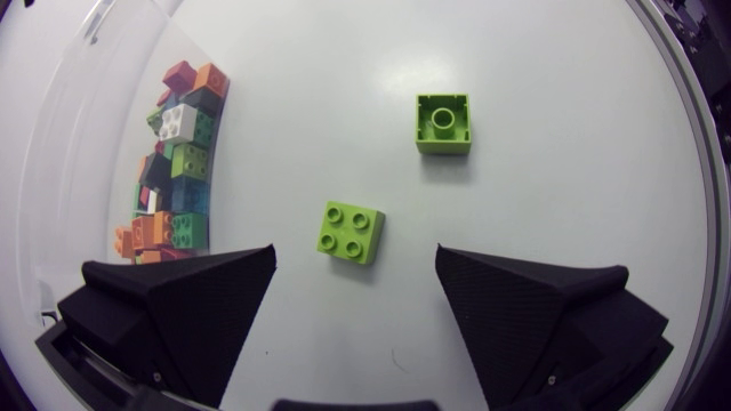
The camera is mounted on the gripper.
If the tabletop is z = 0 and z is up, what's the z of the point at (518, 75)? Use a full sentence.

Relative to the tabletop, the height of the point at (518, 75) is 0 mm.

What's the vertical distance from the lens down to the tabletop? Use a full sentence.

The lens's height over the tabletop is 157 mm.

